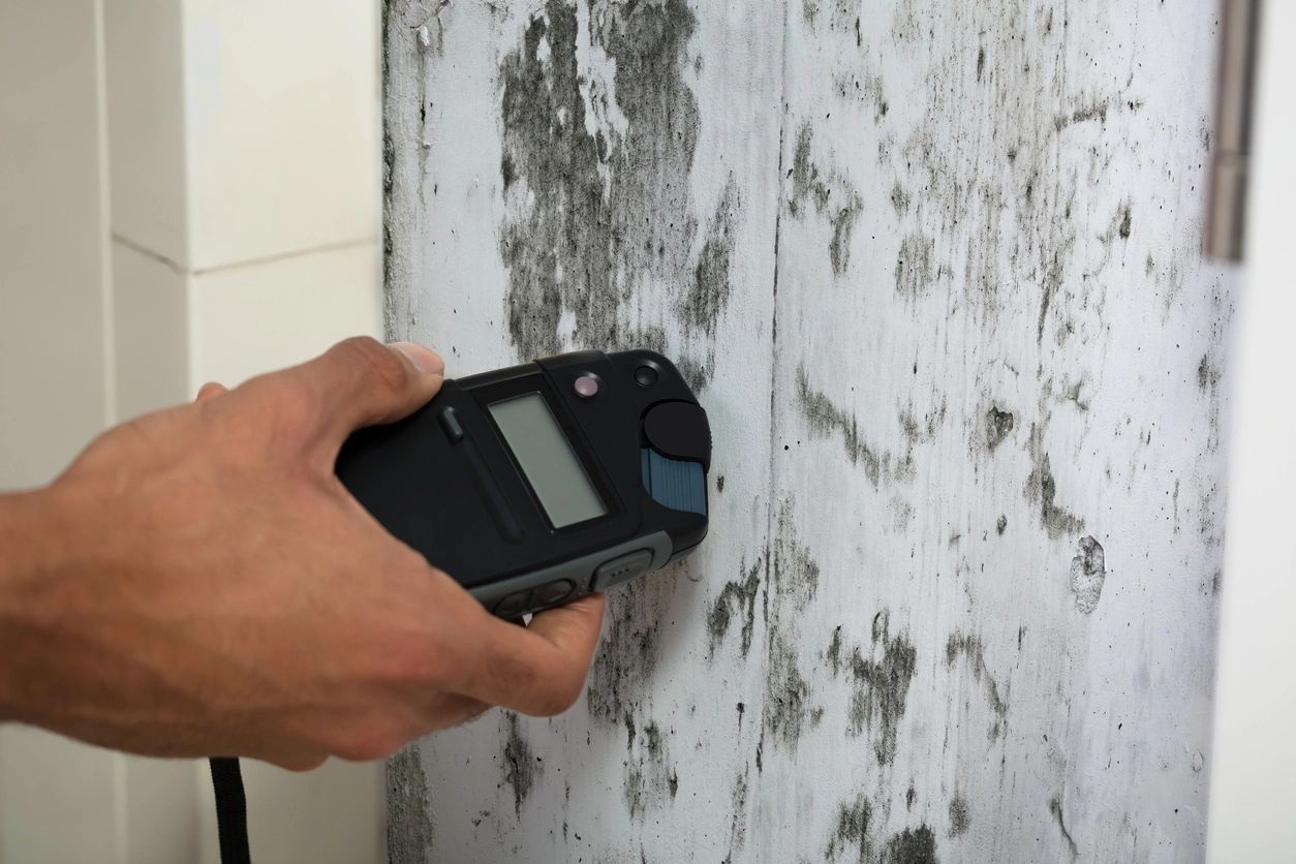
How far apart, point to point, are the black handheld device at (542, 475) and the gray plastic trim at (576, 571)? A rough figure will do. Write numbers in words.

Three centimetres

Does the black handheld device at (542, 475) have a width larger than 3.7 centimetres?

Yes

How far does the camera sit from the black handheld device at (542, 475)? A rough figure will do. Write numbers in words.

Forty-five centimetres

